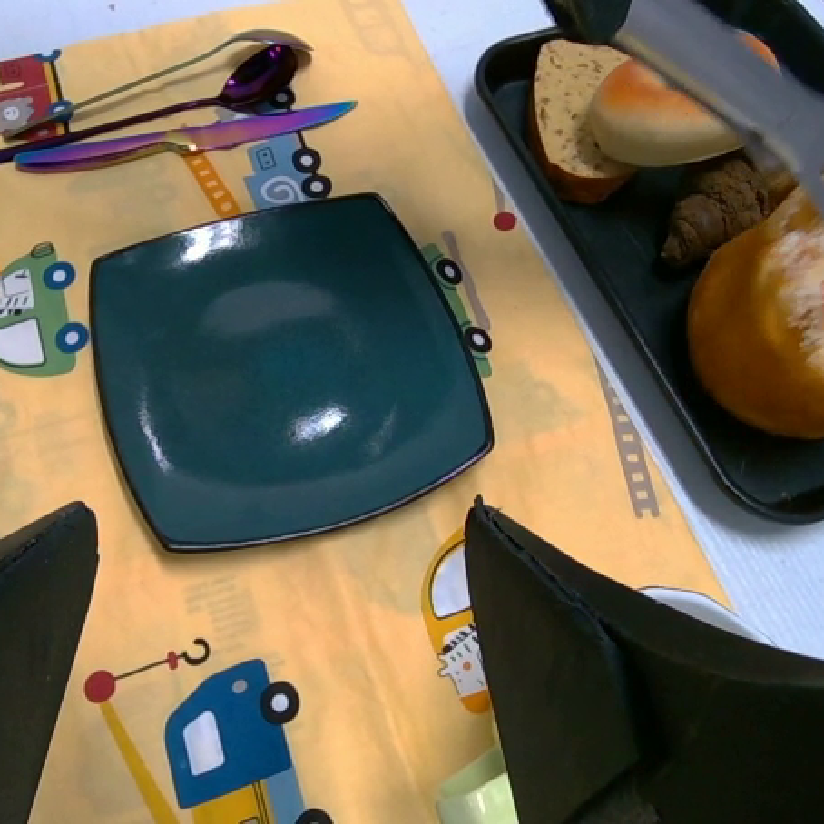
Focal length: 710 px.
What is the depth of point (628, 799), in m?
0.08
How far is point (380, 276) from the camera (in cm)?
38.6
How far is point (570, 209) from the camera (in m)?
0.43
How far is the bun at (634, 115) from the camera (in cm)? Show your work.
Actual size: about 6.8 cm
Edge pixels: (599, 89), (697, 161)
Size in pixels = sqrt((697 - 599)^2 + (161 - 89)^2) = 122 px
Distance from the camera = focal length * actual size / size in pixels = 710 * 6.8 / 122 = 39.6 cm
